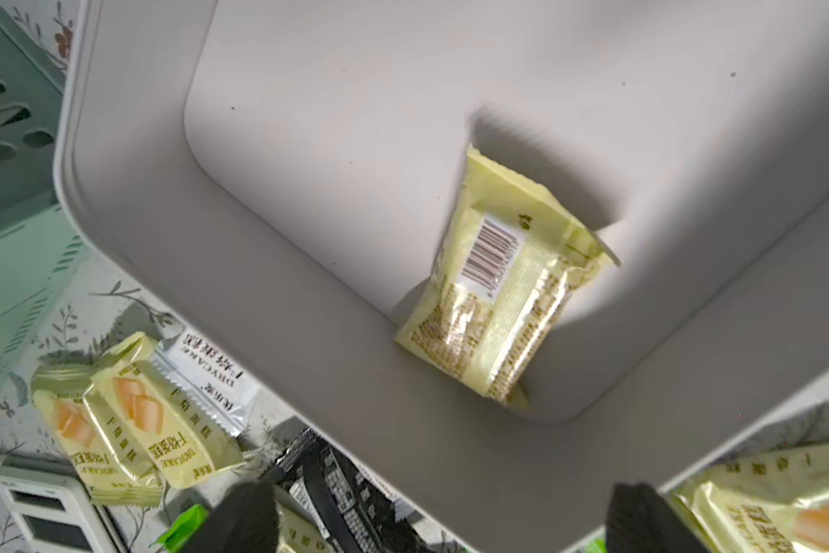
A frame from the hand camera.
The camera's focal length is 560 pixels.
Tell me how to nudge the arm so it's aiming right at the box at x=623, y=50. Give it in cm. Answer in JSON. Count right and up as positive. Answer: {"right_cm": 4.7, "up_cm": 5.2}
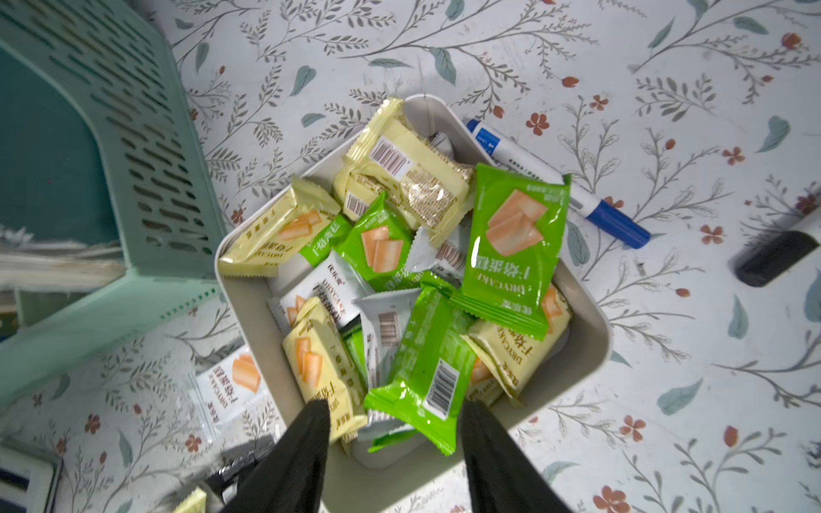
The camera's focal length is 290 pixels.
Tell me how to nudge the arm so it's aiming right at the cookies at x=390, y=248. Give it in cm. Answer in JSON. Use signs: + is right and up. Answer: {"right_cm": -0.7, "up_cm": 0.2}
